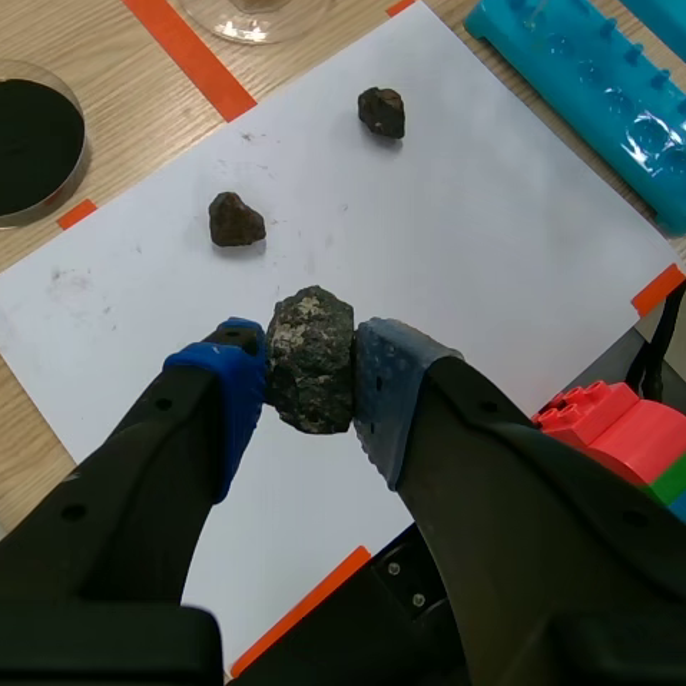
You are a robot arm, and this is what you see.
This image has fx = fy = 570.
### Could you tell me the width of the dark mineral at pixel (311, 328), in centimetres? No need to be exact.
My estimate is 2 centimetres.

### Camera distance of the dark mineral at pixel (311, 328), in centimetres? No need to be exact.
That's 14 centimetres.

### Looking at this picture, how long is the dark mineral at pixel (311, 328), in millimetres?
Roughly 37 millimetres.

